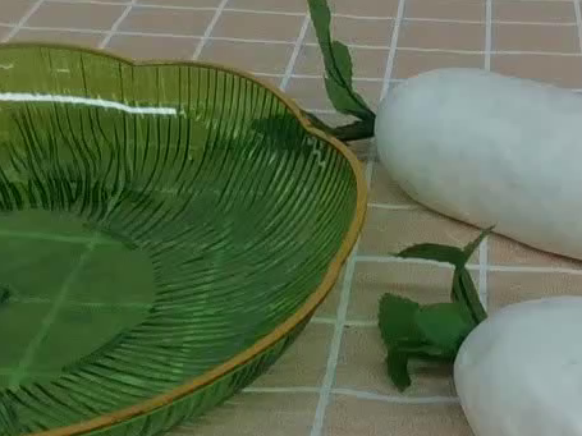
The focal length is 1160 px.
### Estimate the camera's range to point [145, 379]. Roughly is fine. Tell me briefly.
Along the camera's viewing axis, point [145, 379] is 36 centimeters out.

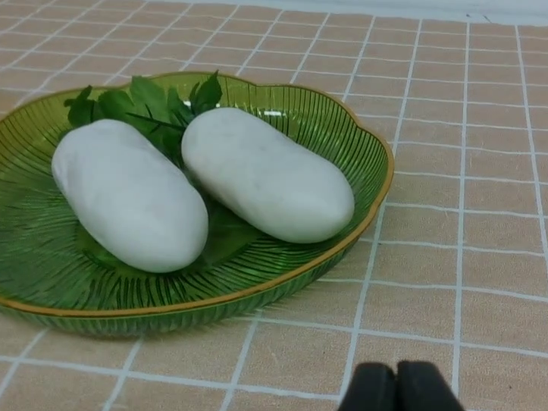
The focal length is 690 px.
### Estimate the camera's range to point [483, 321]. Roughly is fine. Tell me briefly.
Along the camera's viewing axis, point [483, 321] is 32 centimeters out.

